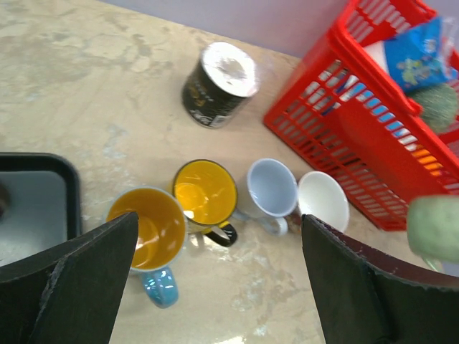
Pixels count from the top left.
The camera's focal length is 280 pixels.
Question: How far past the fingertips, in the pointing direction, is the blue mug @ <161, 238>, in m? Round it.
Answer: About 0.10 metres.

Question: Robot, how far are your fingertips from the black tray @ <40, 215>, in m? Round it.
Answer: About 0.29 metres.

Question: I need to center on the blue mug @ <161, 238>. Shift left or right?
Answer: Left.

